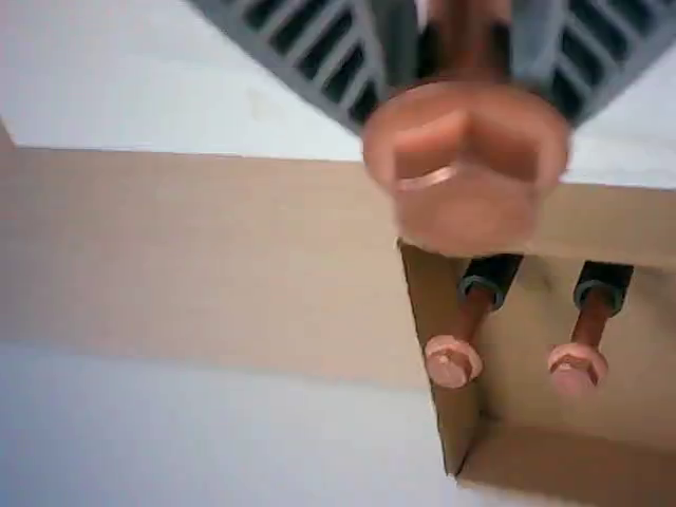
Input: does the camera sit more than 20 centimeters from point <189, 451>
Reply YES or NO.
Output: YES
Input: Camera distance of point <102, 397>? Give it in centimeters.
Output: 33.5 centimeters
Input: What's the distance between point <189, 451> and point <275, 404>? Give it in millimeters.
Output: 63 millimeters
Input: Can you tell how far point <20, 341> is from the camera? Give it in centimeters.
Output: 34.0 centimeters
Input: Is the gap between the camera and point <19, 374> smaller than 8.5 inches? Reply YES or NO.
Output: NO
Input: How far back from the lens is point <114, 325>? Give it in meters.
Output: 0.343 meters
